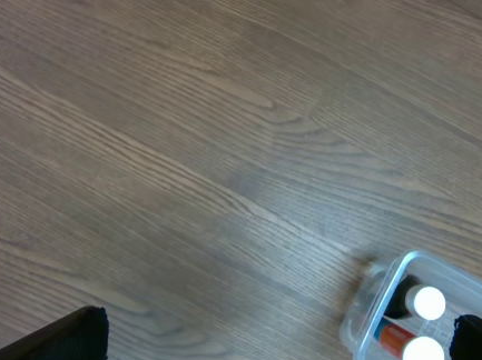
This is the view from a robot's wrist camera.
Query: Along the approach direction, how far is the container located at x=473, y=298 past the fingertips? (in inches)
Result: Approx. 10.9 in.
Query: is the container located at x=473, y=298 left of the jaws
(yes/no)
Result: No.
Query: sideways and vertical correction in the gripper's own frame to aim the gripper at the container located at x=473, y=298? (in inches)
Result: The alignment correction needed for the container located at x=473, y=298 in gripper coordinates is 9.6 in to the right and 9.2 in down.
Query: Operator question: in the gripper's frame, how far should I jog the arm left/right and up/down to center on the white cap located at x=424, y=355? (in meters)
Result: Go 0.120 m to the right and 0.170 m down.
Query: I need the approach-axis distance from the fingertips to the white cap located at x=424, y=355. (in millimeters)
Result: Close to 137 mm.
